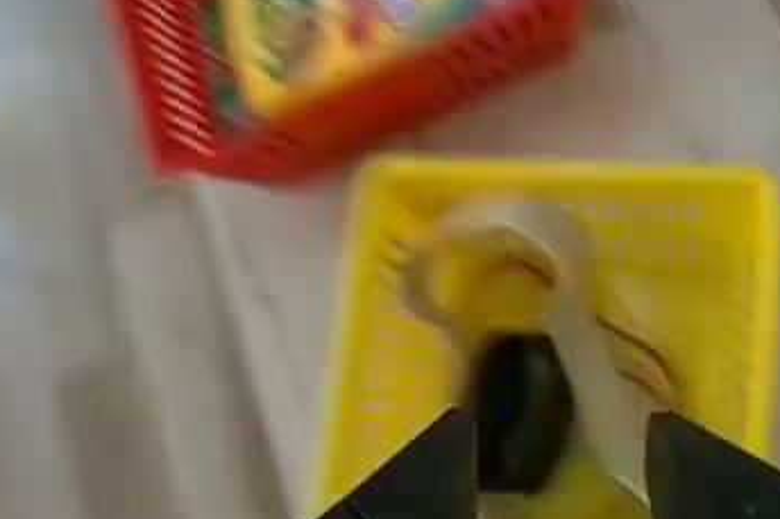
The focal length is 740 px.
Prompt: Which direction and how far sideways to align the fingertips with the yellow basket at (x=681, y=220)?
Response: 1.6 inches right

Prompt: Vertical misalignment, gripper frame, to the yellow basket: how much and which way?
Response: 0.5 inches up

